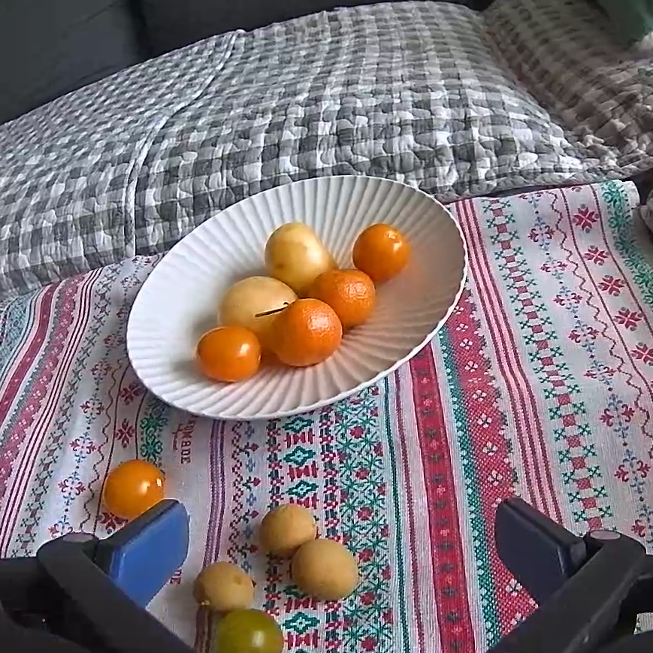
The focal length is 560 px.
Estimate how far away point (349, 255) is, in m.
0.363
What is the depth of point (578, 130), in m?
0.382
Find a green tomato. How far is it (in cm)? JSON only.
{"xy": [247, 630], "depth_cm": 21.1}
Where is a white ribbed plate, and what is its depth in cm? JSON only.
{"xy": [188, 281], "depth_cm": 36.7}
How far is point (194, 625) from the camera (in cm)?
23.9
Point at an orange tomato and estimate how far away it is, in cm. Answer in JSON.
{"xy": [134, 485], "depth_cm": 27.8}
